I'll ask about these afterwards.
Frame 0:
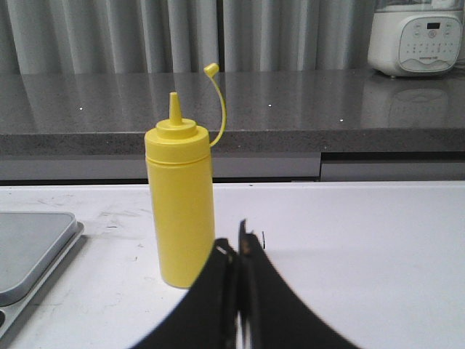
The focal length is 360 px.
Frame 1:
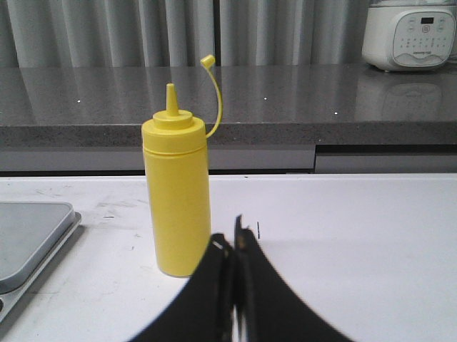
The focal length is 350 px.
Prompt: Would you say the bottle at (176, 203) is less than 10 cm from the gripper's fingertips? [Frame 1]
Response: No.

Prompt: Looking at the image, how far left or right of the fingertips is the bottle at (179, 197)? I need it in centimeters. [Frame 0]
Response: 5.2 cm to the left.

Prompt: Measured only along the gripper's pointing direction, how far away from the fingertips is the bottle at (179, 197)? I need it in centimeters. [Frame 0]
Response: 20.5 cm.

